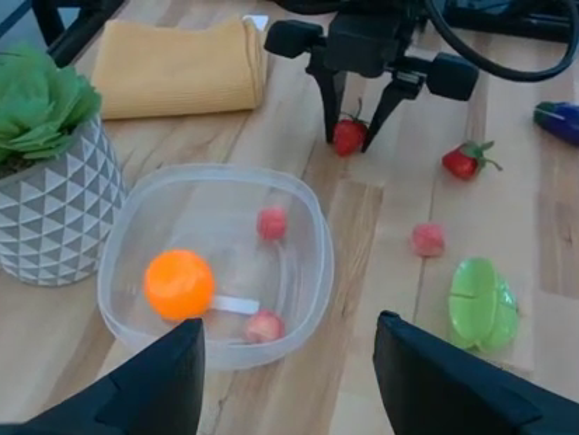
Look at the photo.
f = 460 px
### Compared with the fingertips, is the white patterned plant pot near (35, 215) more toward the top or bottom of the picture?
Top

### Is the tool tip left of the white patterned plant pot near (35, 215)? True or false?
False

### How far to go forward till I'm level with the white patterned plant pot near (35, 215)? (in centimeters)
20.7 centimeters

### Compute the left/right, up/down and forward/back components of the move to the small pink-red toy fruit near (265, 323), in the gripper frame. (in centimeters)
0.5 centimeters to the right / 10.8 centimeters down / 20.9 centimeters forward

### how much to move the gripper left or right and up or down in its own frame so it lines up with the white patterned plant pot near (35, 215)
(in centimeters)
15.5 centimeters to the left / 2.4 centimeters down

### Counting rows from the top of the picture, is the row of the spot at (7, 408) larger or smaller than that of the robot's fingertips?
Larger

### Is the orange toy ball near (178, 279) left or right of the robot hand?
Left

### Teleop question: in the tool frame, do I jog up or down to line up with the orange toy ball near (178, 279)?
Down

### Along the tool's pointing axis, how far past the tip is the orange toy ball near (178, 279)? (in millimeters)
209 millimeters

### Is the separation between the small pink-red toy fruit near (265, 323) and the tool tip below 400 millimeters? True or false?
True

